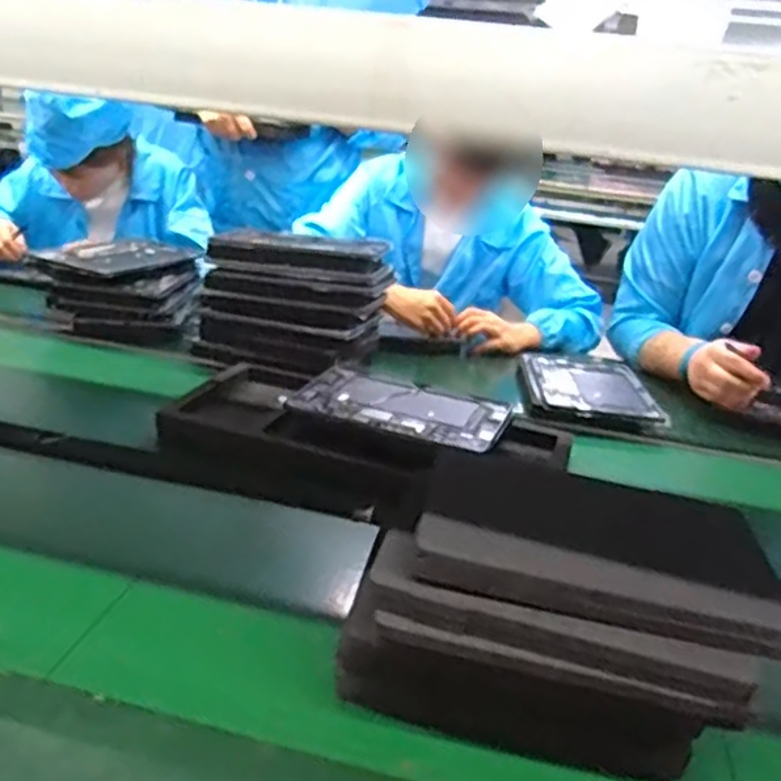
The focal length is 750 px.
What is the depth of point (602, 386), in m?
1.157
